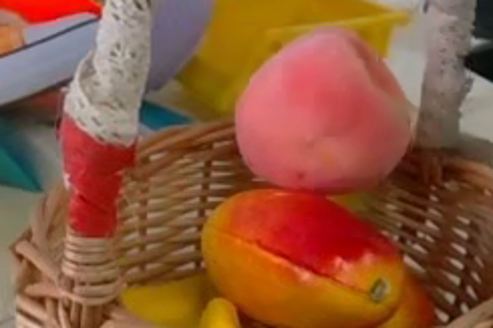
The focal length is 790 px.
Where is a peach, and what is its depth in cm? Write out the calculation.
Pixel: (320, 115)
Edges: (266, 178), (383, 61)
Span in the image = √((383 - 266)² + (178 - 61)²) = 165 px
Real span ≈ 6.4 cm
Depth = focal length × real span / span in the image = 790 × 6.4 / 165 = 30.6 cm
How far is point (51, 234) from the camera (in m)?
0.263
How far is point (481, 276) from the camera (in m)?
0.300
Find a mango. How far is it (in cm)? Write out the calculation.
Pixel: (302, 266)
Edges: (215, 212), (384, 316)
Span in the image = √((384 - 215)² + (316 - 212)²) = 198 px
Real span ≈ 7.5 cm
Depth = focal length × real span / span in the image = 790 × 7.5 / 198 = 29.9 cm
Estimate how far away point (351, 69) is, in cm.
29.8
